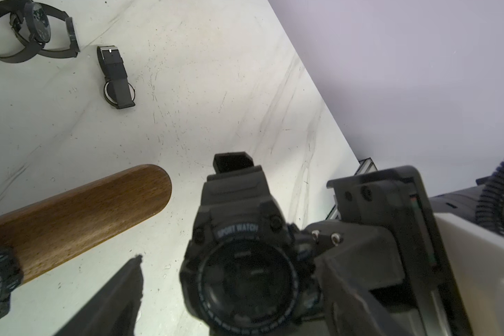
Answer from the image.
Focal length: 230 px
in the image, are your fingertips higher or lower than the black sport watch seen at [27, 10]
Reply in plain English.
In the image, the fingertips appear lower than the black sport watch seen at [27, 10].
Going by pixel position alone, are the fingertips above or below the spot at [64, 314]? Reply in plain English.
The fingertips appear above the spot at [64, 314] in the picture.
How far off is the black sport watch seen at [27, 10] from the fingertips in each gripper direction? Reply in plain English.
22.5 cm left, 9.1 cm up and 22.2 cm forward in the gripper frame.
